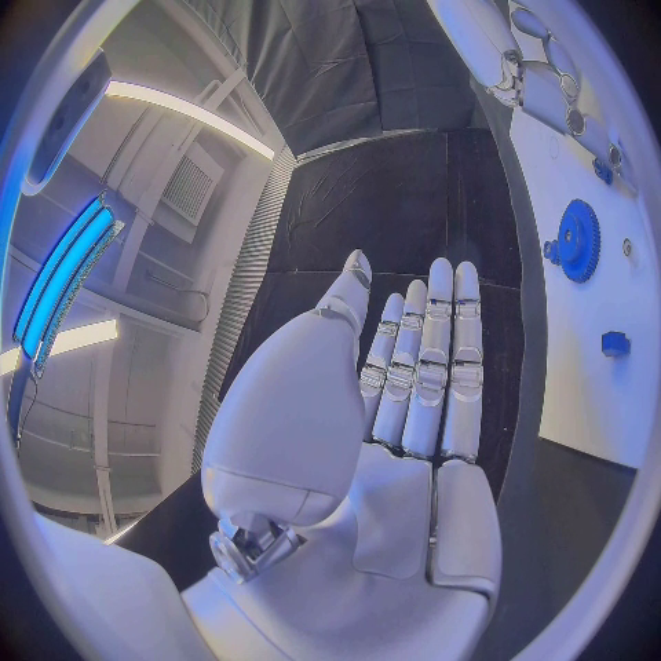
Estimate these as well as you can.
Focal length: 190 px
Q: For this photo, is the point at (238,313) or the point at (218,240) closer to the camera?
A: The point at (238,313)
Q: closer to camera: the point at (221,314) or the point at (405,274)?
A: The point at (405,274)
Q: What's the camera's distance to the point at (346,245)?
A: 0.849 metres
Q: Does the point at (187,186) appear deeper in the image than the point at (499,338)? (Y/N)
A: Y
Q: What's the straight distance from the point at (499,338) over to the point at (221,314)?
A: 1.657 metres
